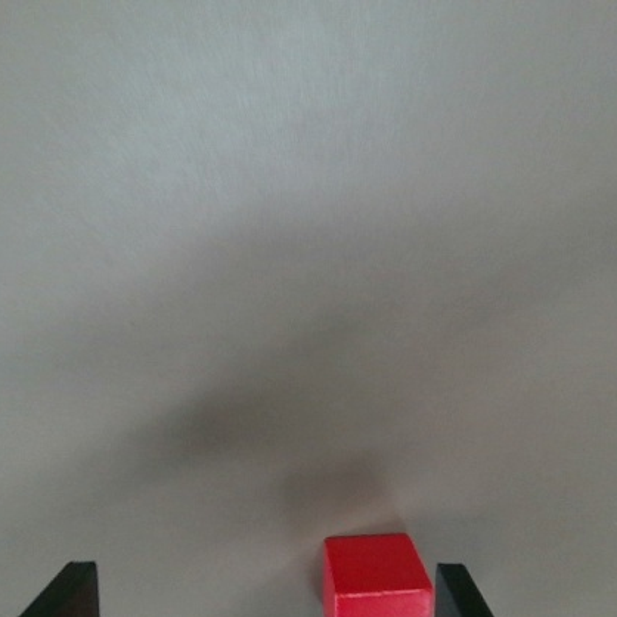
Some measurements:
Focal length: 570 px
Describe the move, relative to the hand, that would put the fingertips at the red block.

4.6 cm right, then 6.8 cm down, then 11.4 cm forward

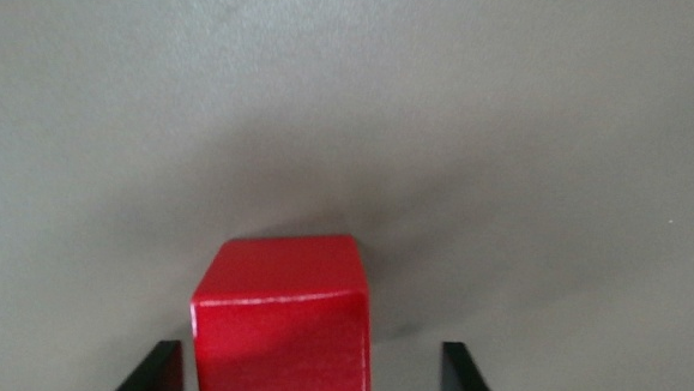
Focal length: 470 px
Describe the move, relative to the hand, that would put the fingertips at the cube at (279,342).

0.6 cm left, then 2.2 cm up, then 3.8 cm back

